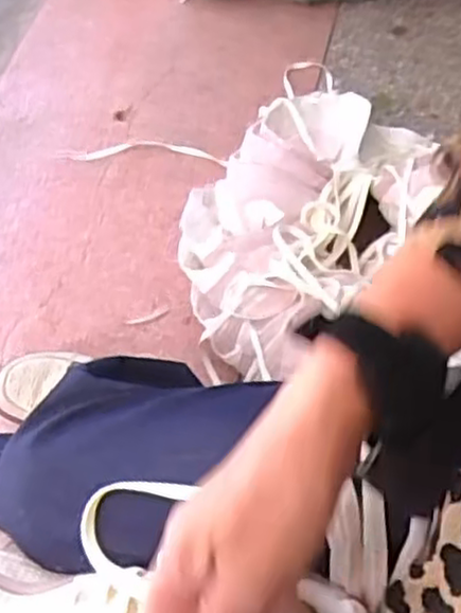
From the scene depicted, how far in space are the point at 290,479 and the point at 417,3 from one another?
1.134 meters

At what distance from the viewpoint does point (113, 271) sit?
1012 mm

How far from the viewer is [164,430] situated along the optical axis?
17.42 inches

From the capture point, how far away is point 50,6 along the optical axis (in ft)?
4.218

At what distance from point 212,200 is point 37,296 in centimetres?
26.6

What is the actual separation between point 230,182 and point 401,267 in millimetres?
641

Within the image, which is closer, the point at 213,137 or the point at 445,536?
the point at 445,536

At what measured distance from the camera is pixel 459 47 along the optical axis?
1175 millimetres

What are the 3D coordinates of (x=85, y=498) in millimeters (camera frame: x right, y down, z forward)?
(-80, 104, 431)

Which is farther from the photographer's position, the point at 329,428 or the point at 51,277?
the point at 51,277

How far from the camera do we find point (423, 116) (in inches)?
44.42

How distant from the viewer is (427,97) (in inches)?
45.36

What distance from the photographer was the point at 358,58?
1.185 m

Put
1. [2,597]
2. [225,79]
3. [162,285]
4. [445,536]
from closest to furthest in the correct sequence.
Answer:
1. [445,536]
2. [2,597]
3. [162,285]
4. [225,79]

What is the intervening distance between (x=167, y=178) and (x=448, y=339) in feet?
2.744

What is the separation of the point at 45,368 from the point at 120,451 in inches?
18.12

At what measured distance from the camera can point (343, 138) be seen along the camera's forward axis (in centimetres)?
104.5

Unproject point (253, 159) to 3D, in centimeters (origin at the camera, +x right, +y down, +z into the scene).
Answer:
(2.9, -18.6, 92.6)

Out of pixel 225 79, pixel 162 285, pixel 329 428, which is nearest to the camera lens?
pixel 329 428

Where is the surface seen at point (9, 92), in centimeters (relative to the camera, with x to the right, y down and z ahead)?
(-37.1, -35.8, 120.6)

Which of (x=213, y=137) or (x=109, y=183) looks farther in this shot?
(x=213, y=137)

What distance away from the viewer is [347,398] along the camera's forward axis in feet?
0.977

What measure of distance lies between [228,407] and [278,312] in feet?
1.234
